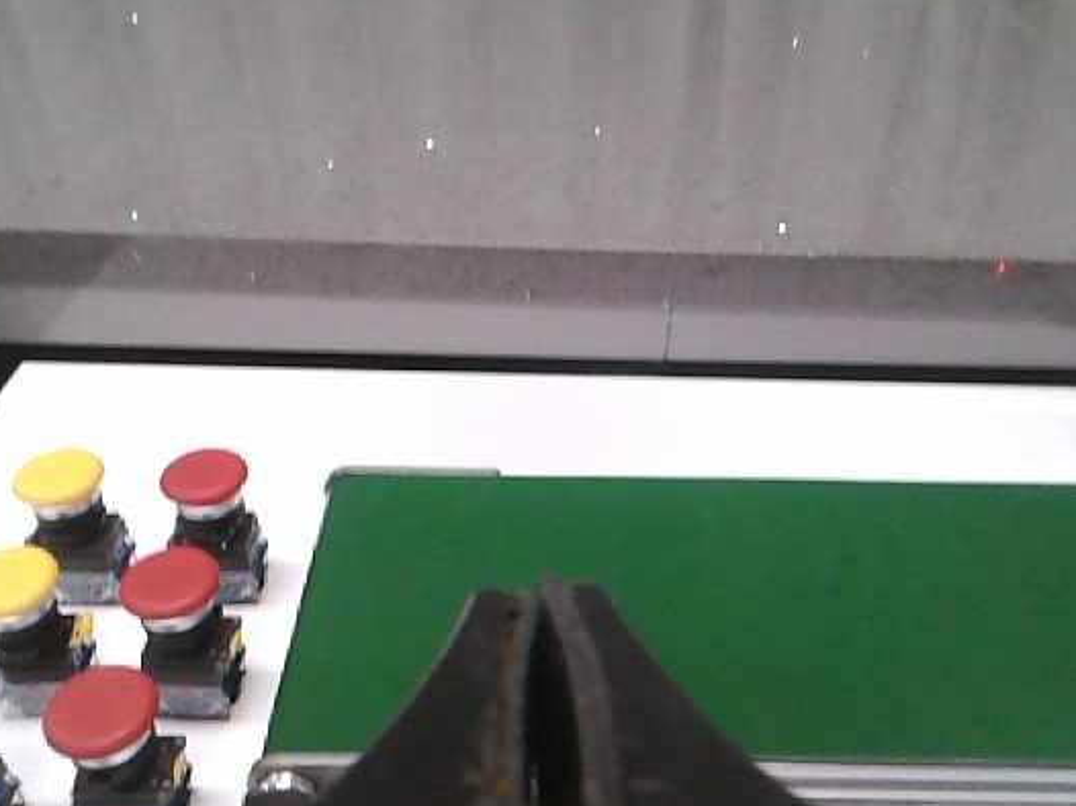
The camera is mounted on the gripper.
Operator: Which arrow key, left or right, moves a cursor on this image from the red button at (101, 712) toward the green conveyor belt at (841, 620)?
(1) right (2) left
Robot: 1
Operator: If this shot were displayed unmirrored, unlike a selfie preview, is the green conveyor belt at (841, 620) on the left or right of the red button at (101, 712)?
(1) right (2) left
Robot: 1
